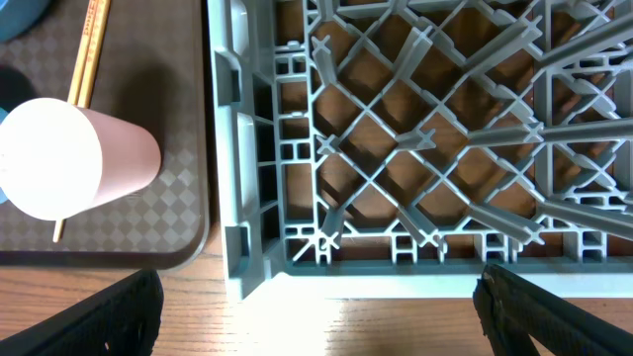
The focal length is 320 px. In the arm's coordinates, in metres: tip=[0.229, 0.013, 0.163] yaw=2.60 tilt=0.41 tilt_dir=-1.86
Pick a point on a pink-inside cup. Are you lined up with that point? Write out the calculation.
Pink-inside cup: pixel (80, 157)
Where the gripper would land: (335, 218)
Gap right in the image ≈ -0.156 m
Gap up in the image ≈ 0.042 m
Image right, in the arm's axes = (cos(yaw), sin(yaw)) = (cos(2.60), sin(2.60)) = (-0.857, 0.516)
Image up, in the arm's axes = (-sin(yaw), cos(yaw)) = (-0.516, -0.857)
Move = gap right · image right + gap up · image up = -0.156 · (-0.857, 0.516) + 0.042 · (-0.516, -0.857) = (0.112, -0.116) m
Target = tip + move = (0.229, 0.013) + (0.112, -0.116) = (0.341, -0.103) m
Distance to move = √(0.112² + (-0.116)²) = 0.161 m
Lined up (within 0.02 m)? 0.161 ≥ 0.02, so no
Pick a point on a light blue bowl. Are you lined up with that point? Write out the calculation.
Light blue bowl: pixel (21, 16)
Where the gripper would land: (335, 218)
Gap right in the image ≈ -0.257 m
Gap up in the image ≈ 0.158 m
Image right, in the arm's axes = (cos(yaw), sin(yaw)) = (cos(2.60), sin(2.60)) = (-0.857, 0.516)
Image up, in the arm's axes = (-sin(yaw), cos(yaw)) = (-0.516, -0.857)
Move = gap right · image right + gap up · image up = -0.257 · (-0.857, 0.516) + 0.158 · (-0.516, -0.857) = (0.139, -0.268) m
Target = tip + move = (0.229, 0.013) + (0.139, -0.268) = (0.368, -0.255) m
Distance to move = √(0.139² + (-0.268)²) = 0.302 m
Lined up (within 0.02 m)? 0.302 ≥ 0.02, so no
